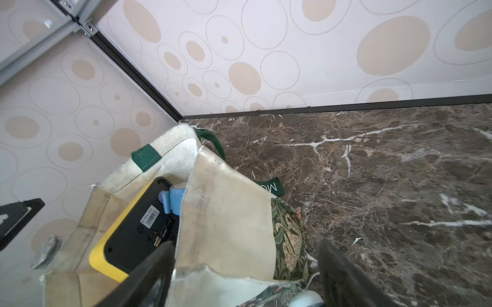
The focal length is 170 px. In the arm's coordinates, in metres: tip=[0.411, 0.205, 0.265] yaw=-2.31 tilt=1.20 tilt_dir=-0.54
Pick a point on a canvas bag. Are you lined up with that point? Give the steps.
Canvas bag: at (257, 222)
Spot straight below the gripper: (317, 286)
Gap right in the picture ≈ -0.046 m
Gap up in the picture ≈ 0.059 m
Picture right, in the arm's axes = (cos(yaw), sin(yaw)) = (cos(-2.31), sin(-2.31)) = (-0.674, -0.739)
Picture up, in the arm's axes = (-sin(yaw), cos(yaw)) = (0.739, -0.674)
Move = gap right × picture right + gap up × picture up = -0.046 × (-0.674, -0.739) + 0.059 × (0.739, -0.674) = (0.075, -0.006) m
Target = tip + move = (0.411, 0.205) + (0.075, -0.006) = (0.486, 0.199) m
Length of the move = √(0.075² + (-0.006)²) = 0.075 m
Lined up (within 0.02 m)? 0.075 ≥ 0.02, so no
